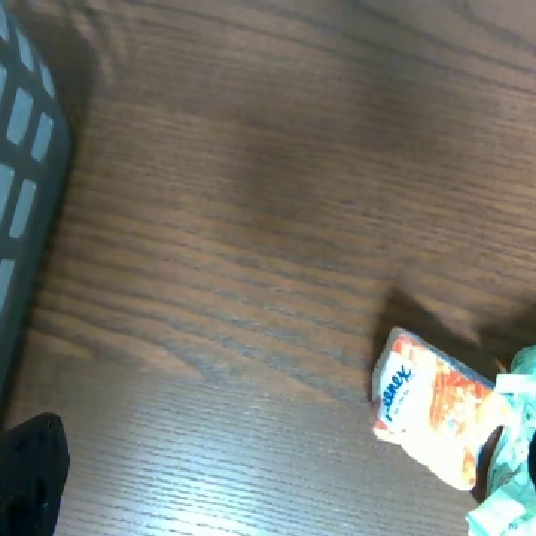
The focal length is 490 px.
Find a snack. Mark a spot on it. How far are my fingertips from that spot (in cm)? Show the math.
Where the fingertips would meet: at (292, 440), depth ≈ 9.5 cm
Snack: at (436, 402), depth ≈ 21.6 cm
Forward = object depth - fingertip depth = 21.6 - 9.5 = 12.1 cm
Right of the fingertips ≈ 6.3 cm
Down from the fingertips ≈ 2.6 cm
Distance = sqrt(forward^2 + right^2 + down^2) = sqrt(12.1^2 + 6.3^2 + 2.6^2) = 13.9 cm
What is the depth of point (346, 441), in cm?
25.4
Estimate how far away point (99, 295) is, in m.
0.259
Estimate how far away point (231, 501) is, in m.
0.250
